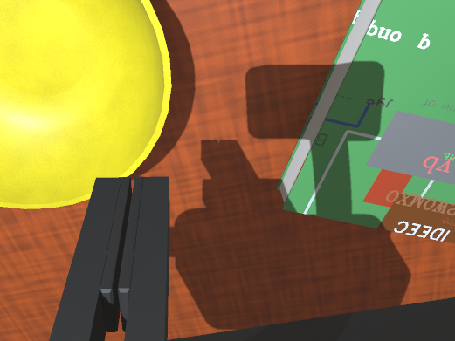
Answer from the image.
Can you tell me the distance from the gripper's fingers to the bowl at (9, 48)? approximately 14.5 cm
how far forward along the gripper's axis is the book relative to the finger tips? approximately 10.3 cm
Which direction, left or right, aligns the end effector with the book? right
